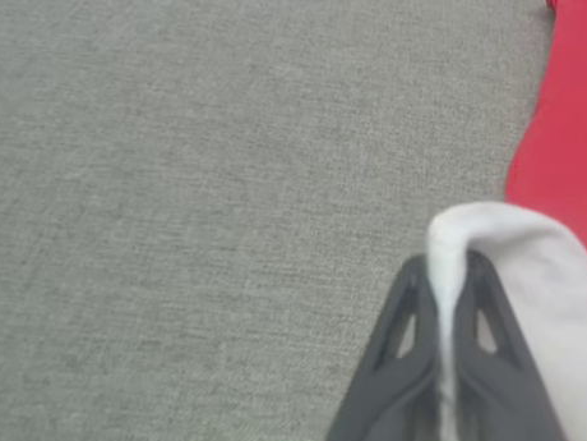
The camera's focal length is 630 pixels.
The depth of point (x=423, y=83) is 25.6 cm.
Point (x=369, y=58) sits 26.9 cm from the camera.
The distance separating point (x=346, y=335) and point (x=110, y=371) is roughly 6.0 cm.
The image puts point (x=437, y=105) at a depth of 24.6 cm.
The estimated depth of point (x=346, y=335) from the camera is 18.0 cm.
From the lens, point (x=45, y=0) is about 30.1 cm away.
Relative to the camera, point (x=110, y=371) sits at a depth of 18.0 cm.
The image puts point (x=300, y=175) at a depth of 22.1 cm.
